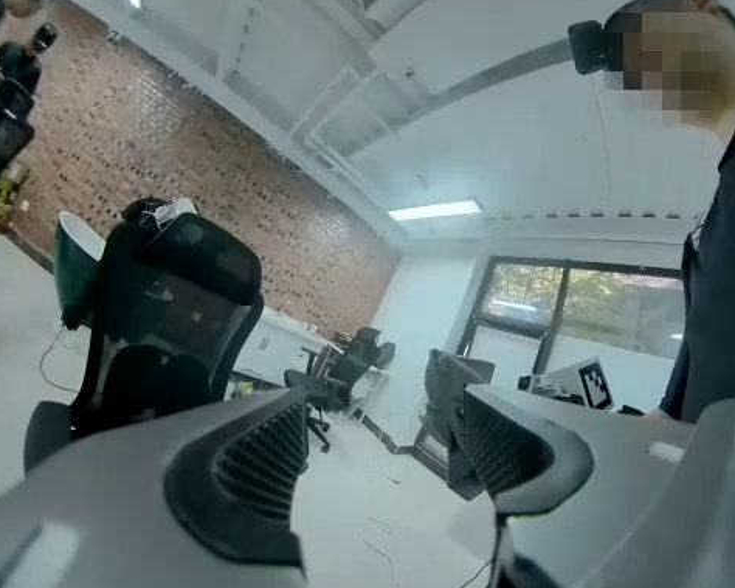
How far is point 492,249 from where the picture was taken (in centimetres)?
276.4

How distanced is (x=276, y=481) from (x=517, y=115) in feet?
6.850

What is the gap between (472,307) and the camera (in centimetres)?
272.3

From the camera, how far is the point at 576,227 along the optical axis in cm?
182.4

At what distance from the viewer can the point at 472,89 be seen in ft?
3.931

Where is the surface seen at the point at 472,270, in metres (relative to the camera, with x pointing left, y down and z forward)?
(-1.298, -0.282, 2.728)

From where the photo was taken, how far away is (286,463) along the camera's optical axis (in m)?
0.094

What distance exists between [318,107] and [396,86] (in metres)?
0.832

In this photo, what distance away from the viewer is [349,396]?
200.7 cm

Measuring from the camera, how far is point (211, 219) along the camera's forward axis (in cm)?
224.7

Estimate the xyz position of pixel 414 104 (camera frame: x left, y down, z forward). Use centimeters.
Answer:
(-37.4, -161.0, 161.4)

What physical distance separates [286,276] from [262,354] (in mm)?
969

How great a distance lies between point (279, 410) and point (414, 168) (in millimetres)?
2633

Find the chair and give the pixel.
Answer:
(166,332)

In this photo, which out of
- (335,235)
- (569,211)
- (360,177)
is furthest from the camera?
(335,235)

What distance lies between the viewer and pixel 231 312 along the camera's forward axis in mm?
730

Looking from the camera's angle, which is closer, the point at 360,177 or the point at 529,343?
the point at 529,343

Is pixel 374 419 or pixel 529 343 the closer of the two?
pixel 529 343
